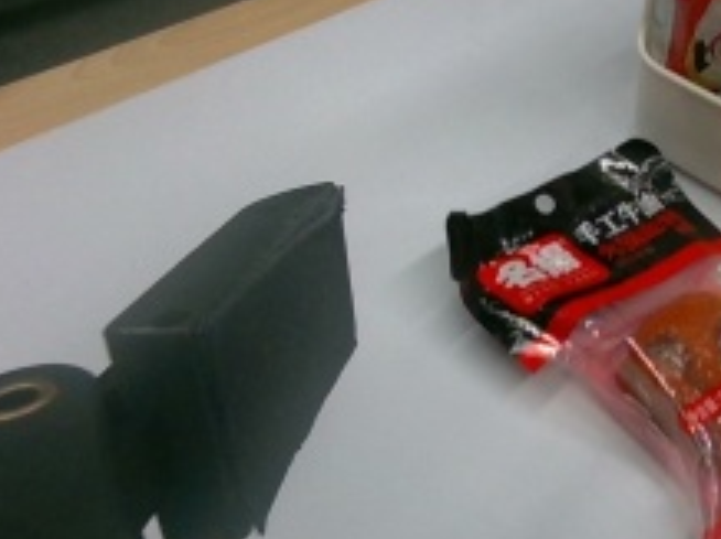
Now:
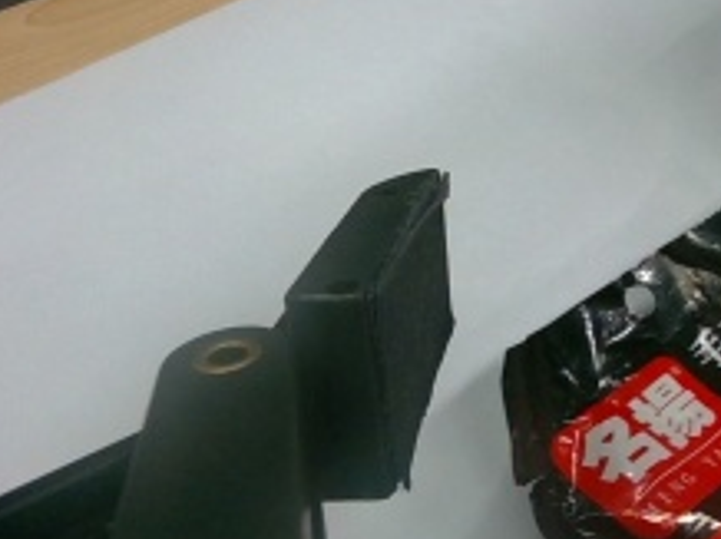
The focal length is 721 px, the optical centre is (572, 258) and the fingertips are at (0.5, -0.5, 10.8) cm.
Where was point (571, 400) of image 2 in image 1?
[493, 250]
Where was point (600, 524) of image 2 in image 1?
[499, 306]
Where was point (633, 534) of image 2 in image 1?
[517, 311]
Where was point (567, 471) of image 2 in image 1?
[484, 281]
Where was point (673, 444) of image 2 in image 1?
[551, 274]
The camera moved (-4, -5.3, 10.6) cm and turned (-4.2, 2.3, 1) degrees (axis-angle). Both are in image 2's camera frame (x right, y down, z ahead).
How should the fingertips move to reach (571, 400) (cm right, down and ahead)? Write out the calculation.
Match in image 1: (493, 250)
Lens distortion: small
With the camera's turn undone = (493, 250) rotated by (4.2, -2.3, -1) degrees = (463, 198)
Disparity in y = 198 − 400 = -202 px
Pixels from centre = 198 − 258 = -60 px
Depth = (focal length × move down − pixels from centre × move ahead) ÷ disparity = (721 × (-5.3) − (-60) × 10.6) ÷ (-202) = (-3821.3 − (-636)) ÷ (-202) = -3185.3 ÷ (-202) = 15.8 cm
Right of the camera = (x − centre x) × depth ÷ focal length = (571 − 572) × 15.8 ÷ 721 = 0.0 cm
Down from the camera = (y − centre y) × depth ÷ focal length = (400 − 258) × 15.8 ÷ 721 = 3.1 cm
Offset = (right, down, depth) − fingertips = (0.0, 3.1, 15.8) − (0.5, -0.5, 10.8) = (-0.5, 3.6, 5.0) cm
Between the fingers? no
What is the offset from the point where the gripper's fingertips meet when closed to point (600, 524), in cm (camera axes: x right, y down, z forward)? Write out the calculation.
Match in image 1: (499, 306)
Lens distortion: small
With the camera's turn undone = (499, 306) rotated by (4.2, -2.3, -1) degrees = (470, 255)
Disparity in y = 255 − 524 = -269 px
Pixels from centre = 255 − 258 = -3 px
Depth = (focal length × move down − pixels from centre × move ahead) ÷ disparity = (721 × (-5.3) − (-3) × 10.6) ÷ (-269) = (-3821.3 − (-31.8)) ÷ (-269) = -3789.5 ÷ (-269) = 14.1 cm
Right of the camera = (x − centre x) × depth ÷ focal length = (600 − 572) × 14.1 ÷ 721 = 0.5 cm
Down from the camera = (y − centre y) × depth ÷ focal length = (524 − 258) × 14.1 ÷ 721 = 5.2 cm
Offset = (right, down, depth) − fingertips = (0.5, 5.2, 14.1) − (0.5, -0.5, 10.8) = (0.0, 5.7, 3.3) cm
Between the fingers? no
